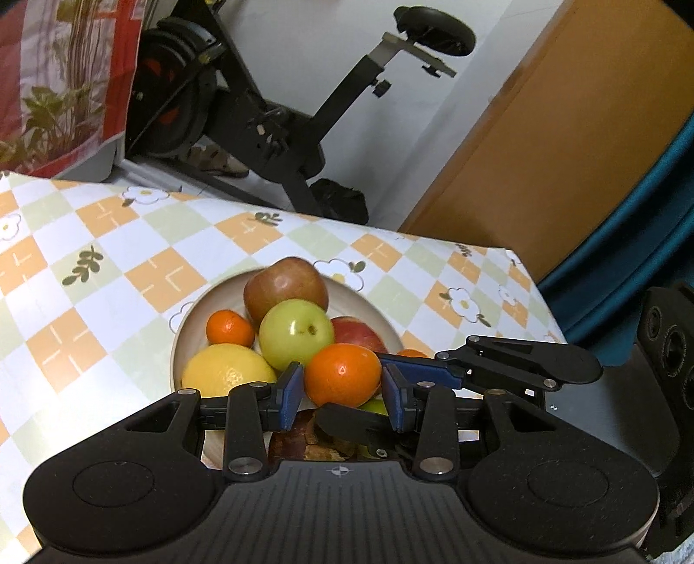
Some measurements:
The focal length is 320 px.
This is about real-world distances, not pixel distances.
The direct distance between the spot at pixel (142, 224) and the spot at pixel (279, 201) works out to 88.3 cm.
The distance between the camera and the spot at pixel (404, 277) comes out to 38.2 cm.
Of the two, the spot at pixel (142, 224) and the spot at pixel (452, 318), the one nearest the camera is the spot at pixel (142, 224).
